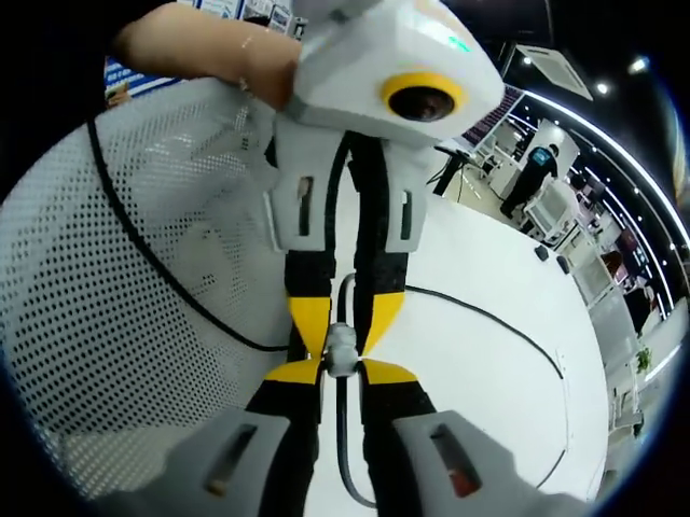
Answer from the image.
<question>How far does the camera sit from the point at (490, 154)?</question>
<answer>323.6 cm</answer>
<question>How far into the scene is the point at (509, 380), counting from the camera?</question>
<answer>26.0 cm</answer>
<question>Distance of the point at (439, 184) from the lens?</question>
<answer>68.8 cm</answer>
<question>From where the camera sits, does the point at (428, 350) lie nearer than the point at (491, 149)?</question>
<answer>yes</answer>
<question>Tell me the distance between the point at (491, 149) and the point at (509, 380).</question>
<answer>444.2 cm</answer>
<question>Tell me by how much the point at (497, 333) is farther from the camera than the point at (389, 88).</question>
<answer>26.3 cm</answer>
